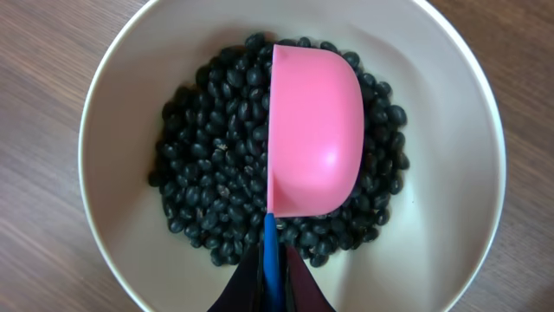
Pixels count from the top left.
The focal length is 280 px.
distance camera the bowl
Measure in inches. Roughly is fine. Return JSON. Answer: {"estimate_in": 5}
Say the depth of the empty scoop. Measure in inches. Roughly is fine. Return JSON. Answer: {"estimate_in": 4}
How far away from the viewer does the beans sit? Measure in inches. Roughly is fine. Return JSON. Answer: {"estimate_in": 6}
How long is the empty scoop from one end to the other? Measure in inches. Roughly is fine. Return JSON. Answer: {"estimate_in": 3}
